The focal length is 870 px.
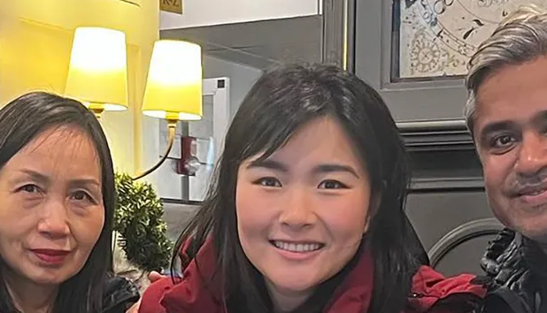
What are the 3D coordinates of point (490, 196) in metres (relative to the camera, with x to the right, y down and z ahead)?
(0.28, 0.05, 1.13)

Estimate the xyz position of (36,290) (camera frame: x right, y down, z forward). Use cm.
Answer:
(-38, 21, 141)

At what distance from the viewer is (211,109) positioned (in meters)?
4.00

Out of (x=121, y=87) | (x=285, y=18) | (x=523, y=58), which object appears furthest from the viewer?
(x=285, y=18)

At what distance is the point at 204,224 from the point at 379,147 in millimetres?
288

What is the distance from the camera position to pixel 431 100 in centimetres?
157

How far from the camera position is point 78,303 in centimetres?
143

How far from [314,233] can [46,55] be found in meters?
1.80

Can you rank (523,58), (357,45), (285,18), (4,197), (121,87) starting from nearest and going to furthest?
(523,58)
(4,197)
(357,45)
(121,87)
(285,18)

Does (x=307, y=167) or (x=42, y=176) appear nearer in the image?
(x=307, y=167)

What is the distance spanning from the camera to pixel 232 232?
48.3 inches

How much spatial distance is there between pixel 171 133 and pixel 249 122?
170 centimetres

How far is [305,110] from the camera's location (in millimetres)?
1151

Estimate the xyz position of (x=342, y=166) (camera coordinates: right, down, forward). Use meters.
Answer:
(0.09, 0.01, 1.13)

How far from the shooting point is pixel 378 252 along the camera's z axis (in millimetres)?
1205

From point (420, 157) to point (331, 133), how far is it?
52 cm

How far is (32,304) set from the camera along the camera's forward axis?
4.62 feet

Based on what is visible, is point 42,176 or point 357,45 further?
point 357,45

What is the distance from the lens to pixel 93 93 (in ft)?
8.46

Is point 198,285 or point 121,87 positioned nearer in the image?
point 198,285

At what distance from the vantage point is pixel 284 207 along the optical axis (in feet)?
3.67

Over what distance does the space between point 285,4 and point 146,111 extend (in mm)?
855

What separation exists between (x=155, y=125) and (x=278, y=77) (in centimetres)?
206
